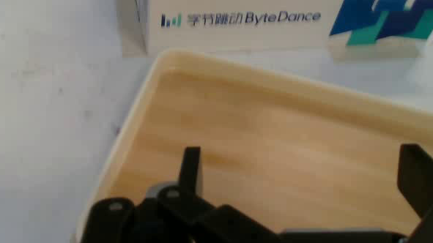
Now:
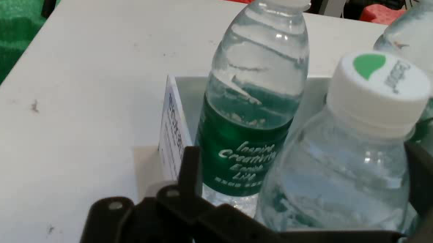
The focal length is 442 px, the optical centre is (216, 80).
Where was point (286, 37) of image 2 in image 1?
out of view
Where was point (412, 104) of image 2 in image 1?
out of view
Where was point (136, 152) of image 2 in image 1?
out of view
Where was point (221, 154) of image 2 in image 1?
out of view
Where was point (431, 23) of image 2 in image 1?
out of view
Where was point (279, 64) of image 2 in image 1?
out of view
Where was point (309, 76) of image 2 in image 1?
out of view
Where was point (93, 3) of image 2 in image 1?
out of view
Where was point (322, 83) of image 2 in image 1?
out of view
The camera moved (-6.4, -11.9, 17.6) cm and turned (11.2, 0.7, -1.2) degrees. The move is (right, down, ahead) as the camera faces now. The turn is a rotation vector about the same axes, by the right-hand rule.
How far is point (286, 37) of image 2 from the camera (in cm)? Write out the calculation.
Match in image 1: out of view, so can't triangulate
Estimated depth ≈ 24.7 cm
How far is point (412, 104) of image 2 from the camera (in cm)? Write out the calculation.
Match in image 1: out of view, so can't triangulate
Estimated depth ≈ 15.3 cm
